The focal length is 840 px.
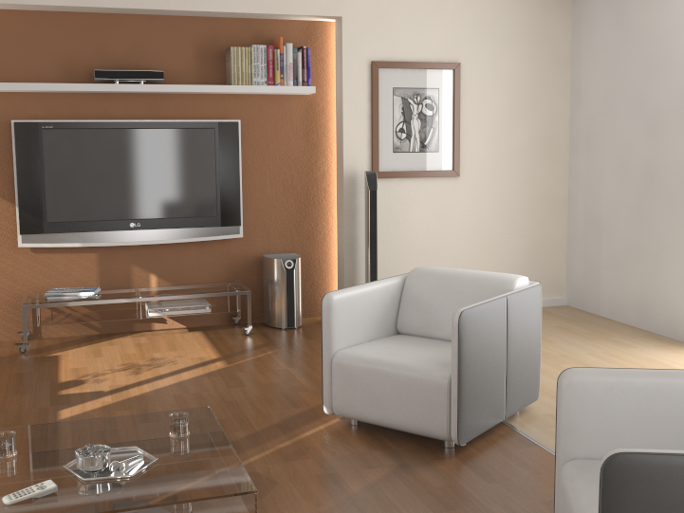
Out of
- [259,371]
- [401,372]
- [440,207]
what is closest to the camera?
[401,372]

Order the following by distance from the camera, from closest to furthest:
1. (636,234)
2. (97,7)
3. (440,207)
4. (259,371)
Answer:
1. (259,371)
2. (97,7)
3. (636,234)
4. (440,207)

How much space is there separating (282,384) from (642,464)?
3.08 meters

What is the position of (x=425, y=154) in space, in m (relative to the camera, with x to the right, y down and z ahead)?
(0.65, -0.80, 6.55)

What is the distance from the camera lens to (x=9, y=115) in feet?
19.1

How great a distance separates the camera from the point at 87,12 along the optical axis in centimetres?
589

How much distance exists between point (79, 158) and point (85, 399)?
2.02 meters

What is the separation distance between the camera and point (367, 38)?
6.30 metres

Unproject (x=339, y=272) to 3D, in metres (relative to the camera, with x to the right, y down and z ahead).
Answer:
(-0.02, 0.13, 6.60)

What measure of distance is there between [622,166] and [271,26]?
9.32 feet

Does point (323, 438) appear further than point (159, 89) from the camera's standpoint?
No

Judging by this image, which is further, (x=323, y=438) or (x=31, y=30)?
(x=31, y=30)

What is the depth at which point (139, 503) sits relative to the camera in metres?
2.56

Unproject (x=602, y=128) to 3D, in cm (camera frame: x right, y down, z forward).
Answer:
(202, -99, 651)

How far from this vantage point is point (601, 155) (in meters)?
6.54

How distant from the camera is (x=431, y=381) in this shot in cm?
373

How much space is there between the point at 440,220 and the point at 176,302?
215cm

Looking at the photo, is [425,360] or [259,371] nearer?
[425,360]

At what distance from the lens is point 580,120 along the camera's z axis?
6793mm

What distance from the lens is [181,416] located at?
319cm

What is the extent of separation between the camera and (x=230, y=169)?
6.25 m

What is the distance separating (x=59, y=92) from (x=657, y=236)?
4352 millimetres

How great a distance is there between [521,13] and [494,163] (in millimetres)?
1204
